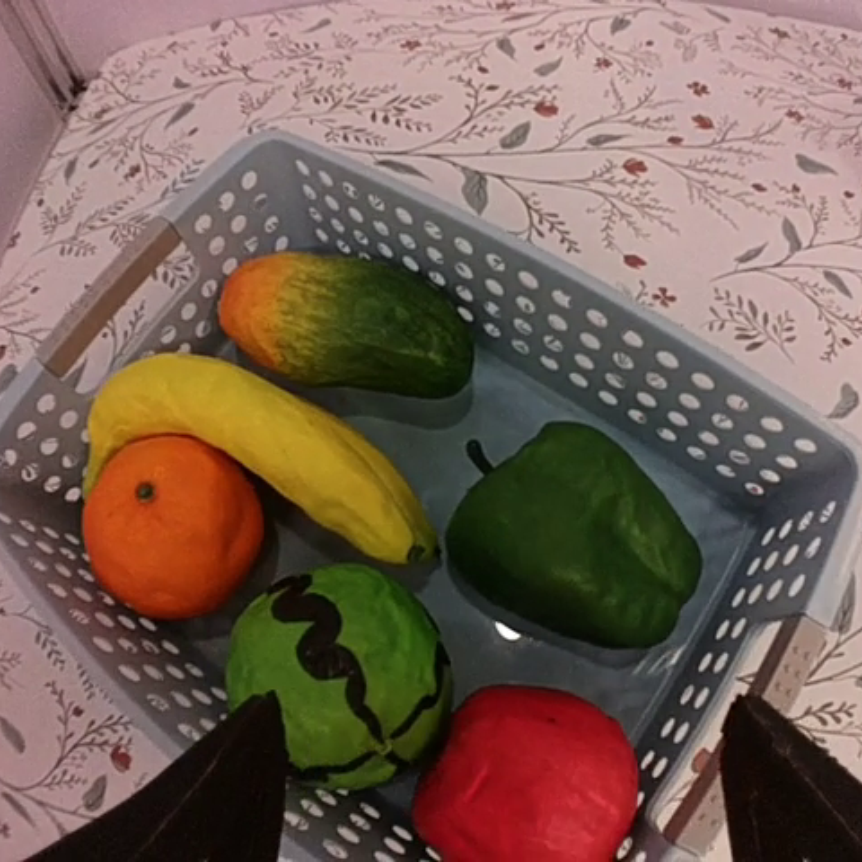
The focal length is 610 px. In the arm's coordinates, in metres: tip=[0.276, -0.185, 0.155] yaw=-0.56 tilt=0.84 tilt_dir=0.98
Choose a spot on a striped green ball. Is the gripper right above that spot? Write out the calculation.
Striped green ball: at (338, 670)
Where the gripper would land: (497, 700)
Gap right in the image ~ -0.047 m
Gap up in the image ~ 0.009 m
Image right, in the arm's axes = (cos(yaw), sin(yaw)) = (cos(-0.56), sin(-0.56)) = (0.847, -0.531)
Image up, in the arm's axes = (-sin(yaw), cos(yaw)) = (0.531, 0.847)
Move = gap right * image right + gap up * image up = -0.047 * (0.847, -0.531) + 0.009 * (0.531, 0.847) = (-0.035, 0.033) m
Target = tip + move = (0.276, -0.185) + (-0.035, 0.033) = (0.241, -0.152) m
Length of the move = sqrt((-0.035)**2 + 0.033**2) = 0.048 m
Lined up (within 0.02 m)? 0.048 >= 0.02, so no
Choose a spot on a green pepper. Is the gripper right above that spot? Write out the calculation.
Green pepper: at (571, 532)
Where the gripper would land: (497, 700)
Gap right in the image ~ 0.023 m
Gap up in the image ~ 0.053 m
Image right, in the arm's axes = (cos(yaw), sin(yaw)) = (cos(-0.56), sin(-0.56)) = (0.847, -0.531)
Image up, in the arm's axes = (-sin(yaw), cos(yaw)) = (0.531, 0.847)
Move = gap right * image right + gap up * image up = 0.023 * (0.847, -0.531) + 0.053 * (0.531, 0.847) = (0.048, 0.033) m
Target = tip + move = (0.276, -0.185) + (0.048, 0.033) = (0.324, -0.152) m
Length of the move = sqrt(0.048**2 + 0.033**2) = 0.058 m
Lined up (within 0.02 m)? 0.058 >= 0.02, so no
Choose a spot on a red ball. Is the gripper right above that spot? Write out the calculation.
Red ball: at (527, 782)
Where the gripper would land: (497, 700)
Gap right in the image ~ 0.008 m
Gap up in the image ~ -0.024 m
Image right, in the arm's axes = (cos(yaw), sin(yaw)) = (cos(-0.56), sin(-0.56)) = (0.847, -0.531)
Image up, in the arm's axes = (-sin(yaw), cos(yaw)) = (0.531, 0.847)
Move = gap right * image right + gap up * image up = 0.008 * (0.847, -0.531) + (-0.024) * (0.531, 0.847) = (-0.006, -0.025) m
Target = tip + move = (0.276, -0.185) + (-0.006, -0.025) = (0.270, -0.210) m
Length of the move = sqrt((-0.006)**2 + (-0.025)**2) = 0.026 m
Lined up (within 0.02 m)? 0.026 >= 0.02, so no
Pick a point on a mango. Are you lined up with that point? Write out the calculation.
Mango: at (343, 324)
Where the gripper would land: (497, 700)
Gap right in the image ~ -0.062 m
Gap up in the image ~ 0.140 m
Image right, in the arm's axes = (cos(yaw), sin(yaw)) = (cos(-0.56), sin(-0.56)) = (0.847, -0.531)
Image up, in the arm's axes = (-sin(yaw), cos(yaw)) = (0.531, 0.847)
Move = gap right * image right + gap up * image up = -0.062 * (0.847, -0.531) + 0.140 * (0.531, 0.847) = (0.022, 0.152) m
Target = tip + move = (0.276, -0.185) + (0.022, 0.152) = (0.298, -0.033) m
Length of the move = sqrt(0.022**2 + 0.152**2) = 0.154 m
Lined up (within 0.02 m)? 0.154 >= 0.02, so no
